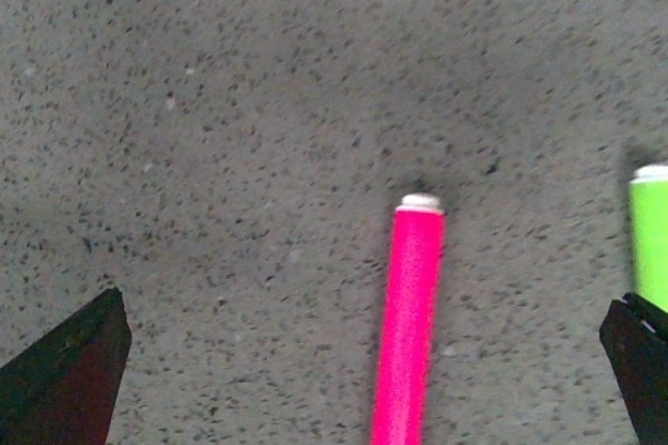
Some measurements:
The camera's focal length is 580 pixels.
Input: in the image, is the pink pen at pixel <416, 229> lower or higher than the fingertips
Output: Higher
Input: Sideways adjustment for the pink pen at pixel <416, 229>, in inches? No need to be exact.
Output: Right 1 in
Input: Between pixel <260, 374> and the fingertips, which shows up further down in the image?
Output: Pixel <260, 374>
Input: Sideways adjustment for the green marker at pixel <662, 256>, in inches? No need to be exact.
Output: Right 4 in
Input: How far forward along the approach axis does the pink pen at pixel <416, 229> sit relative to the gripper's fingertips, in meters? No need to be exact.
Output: About 0.07 m
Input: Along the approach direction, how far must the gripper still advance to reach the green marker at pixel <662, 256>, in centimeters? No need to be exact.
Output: About 6 cm
